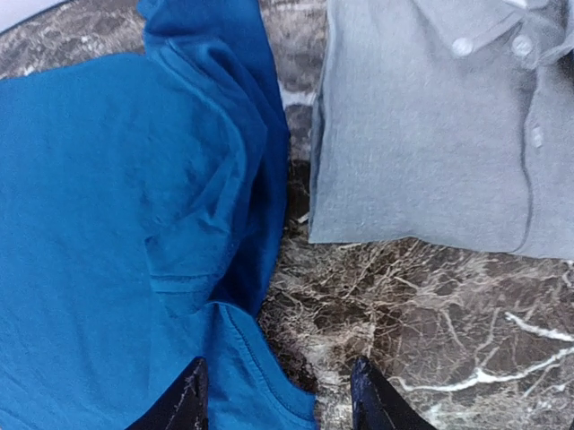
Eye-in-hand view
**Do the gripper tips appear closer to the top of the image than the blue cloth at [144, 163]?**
No

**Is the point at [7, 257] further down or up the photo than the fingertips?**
Up

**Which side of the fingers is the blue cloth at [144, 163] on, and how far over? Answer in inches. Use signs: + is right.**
-4

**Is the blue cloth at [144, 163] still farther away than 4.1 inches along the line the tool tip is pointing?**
Yes

